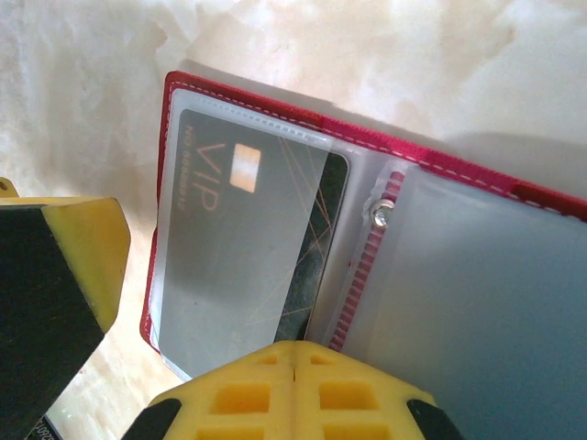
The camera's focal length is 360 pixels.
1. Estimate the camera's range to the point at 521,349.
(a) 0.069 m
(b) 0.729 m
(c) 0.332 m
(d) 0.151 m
a
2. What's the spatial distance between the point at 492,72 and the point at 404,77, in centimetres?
1.7 cm.
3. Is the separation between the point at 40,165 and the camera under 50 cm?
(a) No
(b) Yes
b
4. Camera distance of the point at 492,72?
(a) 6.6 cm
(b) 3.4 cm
a
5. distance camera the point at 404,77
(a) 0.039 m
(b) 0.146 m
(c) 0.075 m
c
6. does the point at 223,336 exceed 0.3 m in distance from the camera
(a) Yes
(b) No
b
